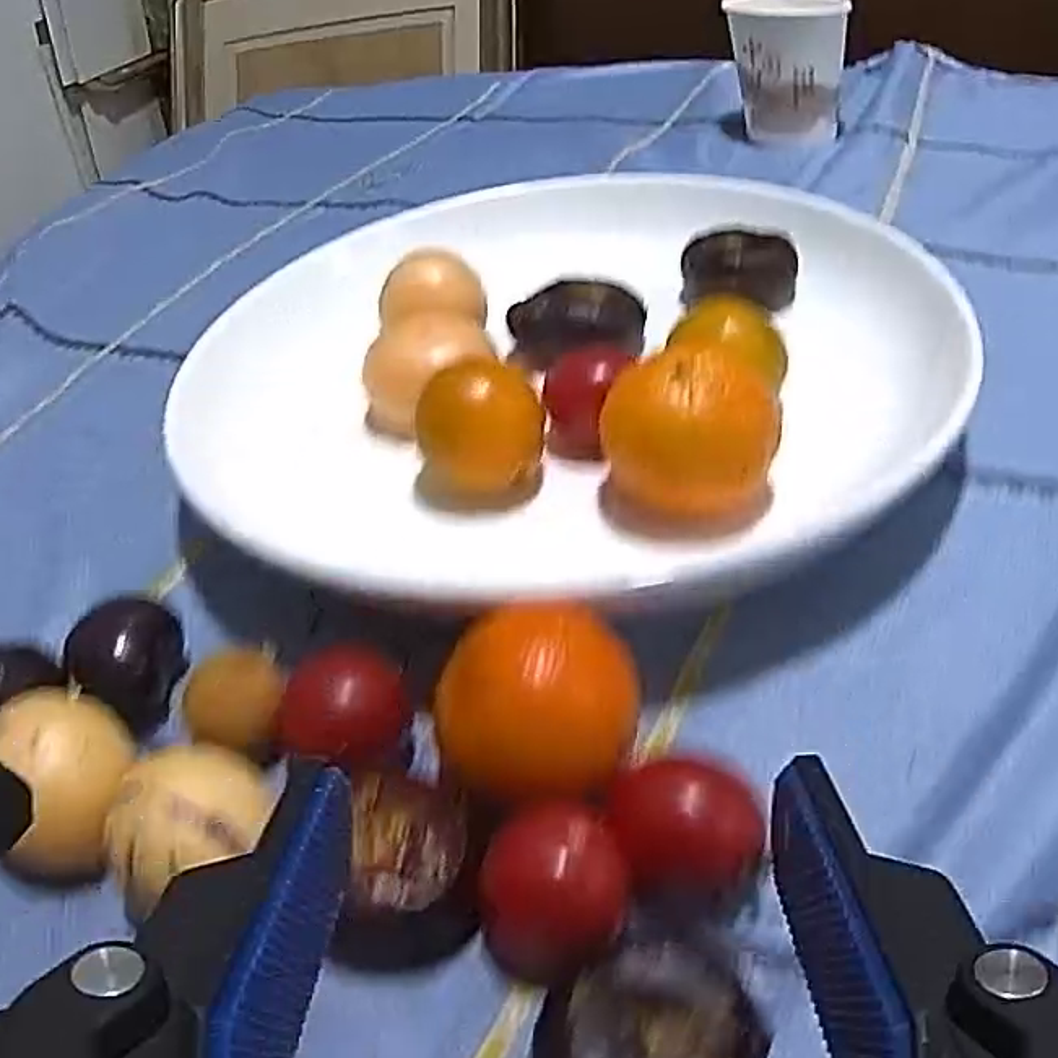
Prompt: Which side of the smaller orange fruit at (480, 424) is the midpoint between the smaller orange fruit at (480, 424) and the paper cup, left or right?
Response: Right

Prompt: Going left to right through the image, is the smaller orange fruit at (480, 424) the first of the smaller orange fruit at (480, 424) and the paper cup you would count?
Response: Yes

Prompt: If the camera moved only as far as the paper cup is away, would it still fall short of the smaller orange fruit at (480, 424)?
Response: No

